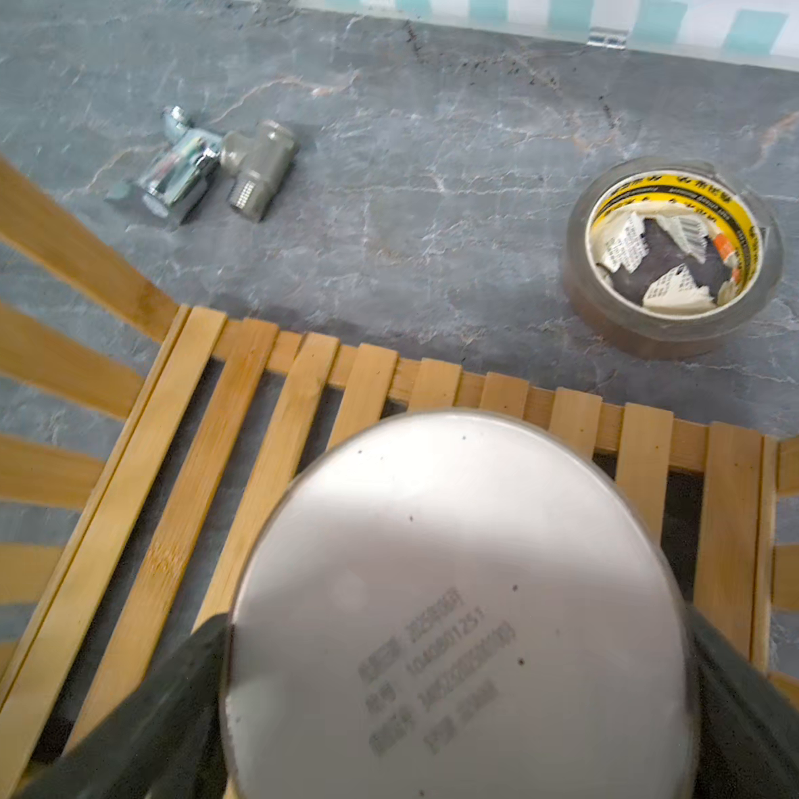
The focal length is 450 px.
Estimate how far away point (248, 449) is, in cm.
22.4
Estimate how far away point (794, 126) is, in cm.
26.6
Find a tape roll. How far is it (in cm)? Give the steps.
Location: (687, 184)
Endpoints: (579, 199), (753, 315)
Size in the image = √((753 - 579)² + (315 - 199)²) = 209 px
Actual size ≈ 10.0 cm
Depth = focal length · actual size / size in the image = 450 · 10.0 / 209 = 21.5 cm
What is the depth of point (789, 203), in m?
0.25
